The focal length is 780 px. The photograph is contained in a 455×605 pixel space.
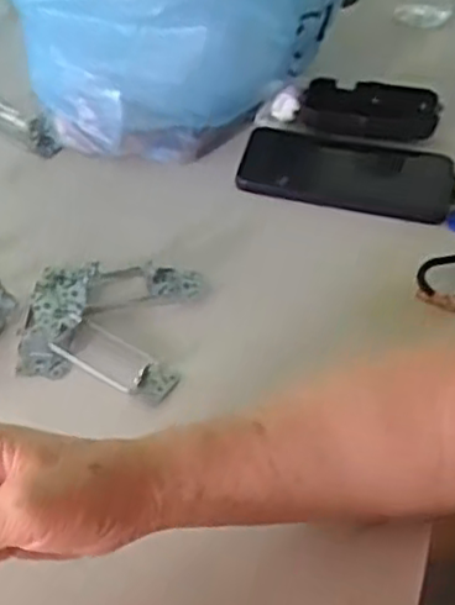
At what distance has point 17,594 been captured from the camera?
41.5cm

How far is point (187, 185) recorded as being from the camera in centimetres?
65.3

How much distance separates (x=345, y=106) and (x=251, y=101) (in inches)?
3.07

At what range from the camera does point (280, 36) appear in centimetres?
68.6

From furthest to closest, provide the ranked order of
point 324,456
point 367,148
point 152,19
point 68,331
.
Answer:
point 367,148 → point 152,19 → point 68,331 → point 324,456

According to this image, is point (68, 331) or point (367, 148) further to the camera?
point (367, 148)

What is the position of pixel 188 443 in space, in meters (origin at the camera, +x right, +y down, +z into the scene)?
(-0.019, 0.071, 0.386)

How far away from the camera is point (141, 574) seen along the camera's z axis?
1.434ft

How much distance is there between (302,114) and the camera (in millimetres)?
720

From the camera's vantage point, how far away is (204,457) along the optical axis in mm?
387

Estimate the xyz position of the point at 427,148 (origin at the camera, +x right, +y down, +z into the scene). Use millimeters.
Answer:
(159, -120, 710)

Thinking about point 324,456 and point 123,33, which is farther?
point 123,33

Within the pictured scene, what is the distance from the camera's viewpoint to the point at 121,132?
67.5 centimetres

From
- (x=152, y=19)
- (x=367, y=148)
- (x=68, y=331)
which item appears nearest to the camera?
(x=68, y=331)

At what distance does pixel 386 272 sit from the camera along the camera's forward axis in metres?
0.644

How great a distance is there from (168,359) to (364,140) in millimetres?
284

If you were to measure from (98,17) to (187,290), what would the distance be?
8.97 inches

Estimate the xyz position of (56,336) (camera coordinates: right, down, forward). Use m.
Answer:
(-0.118, 0.023, 0.534)

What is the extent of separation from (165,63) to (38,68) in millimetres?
110

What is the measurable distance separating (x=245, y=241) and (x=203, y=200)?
4.6cm

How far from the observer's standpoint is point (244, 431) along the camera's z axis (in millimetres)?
393

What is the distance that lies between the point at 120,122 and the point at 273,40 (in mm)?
136
